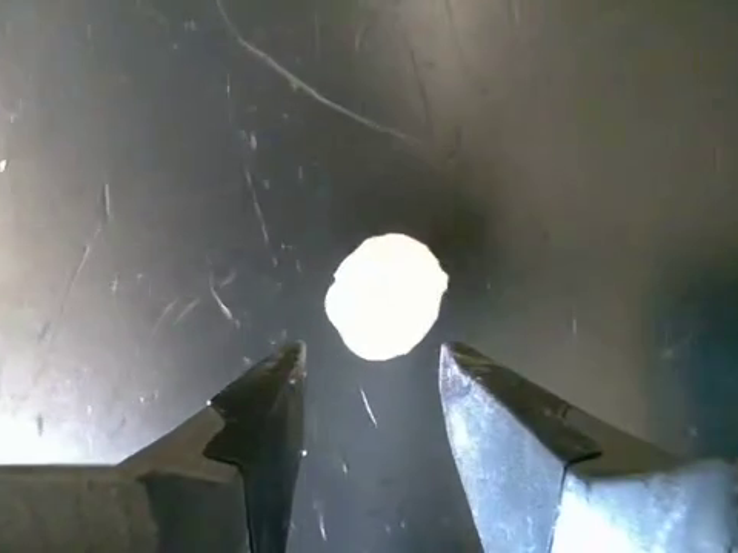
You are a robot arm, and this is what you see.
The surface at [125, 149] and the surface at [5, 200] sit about 5.2 centimeters from each other.
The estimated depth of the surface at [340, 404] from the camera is 16.5 centimeters.
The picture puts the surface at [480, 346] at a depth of 15.6 centimeters.
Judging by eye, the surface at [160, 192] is 15.9 centimeters from the camera.
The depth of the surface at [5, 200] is 16.6 centimeters.
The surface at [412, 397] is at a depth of 16.2 centimeters.
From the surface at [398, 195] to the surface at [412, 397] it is 6.4 centimeters.
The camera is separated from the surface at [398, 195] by 15.0 centimeters.
